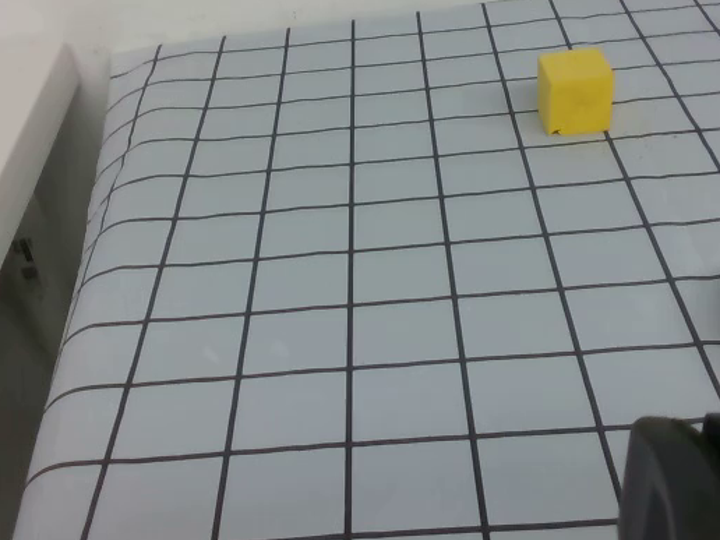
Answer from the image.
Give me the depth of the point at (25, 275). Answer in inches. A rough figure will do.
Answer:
Approximately 27 in.
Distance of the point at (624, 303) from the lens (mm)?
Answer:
Roughly 385 mm.
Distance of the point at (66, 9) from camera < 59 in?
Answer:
yes
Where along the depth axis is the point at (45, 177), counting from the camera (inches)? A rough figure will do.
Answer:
It's roughly 28 in from the lens.
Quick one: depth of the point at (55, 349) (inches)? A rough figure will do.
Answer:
About 29 in from the camera.
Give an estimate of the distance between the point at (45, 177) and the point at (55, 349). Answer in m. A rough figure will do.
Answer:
Around 0.15 m.
